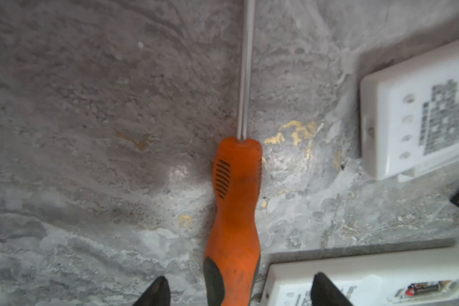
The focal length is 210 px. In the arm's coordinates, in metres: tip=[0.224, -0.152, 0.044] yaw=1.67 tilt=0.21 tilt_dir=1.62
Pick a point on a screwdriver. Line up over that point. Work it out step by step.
Screwdriver: pixel (232, 252)
Where the gripper would land: (234, 271)
Offset right in the image ≈ 0.001 m
Offset up in the image ≈ 0.009 m
Image right, in the arm's axes = (cos(yaw), sin(yaw)) = (cos(1.67), sin(1.67)) = (-0.099, 0.995)
Image up, in the arm's axes = (-sin(yaw), cos(yaw)) = (-0.995, -0.099)
Move = offset right × image right + offset up × image up = 0.001 × (-0.099, 0.995) + 0.009 × (-0.995, -0.099) = (-0.009, 0.000) m
Goal = tip + move = (0.224, -0.152) + (-0.009, 0.000) = (0.215, -0.152) m
Length of the move = √((-0.009)² + 0.000²) = 0.009 m
Lined up before the move (within 0.02 m)? 0.009 < 0.02, so yes
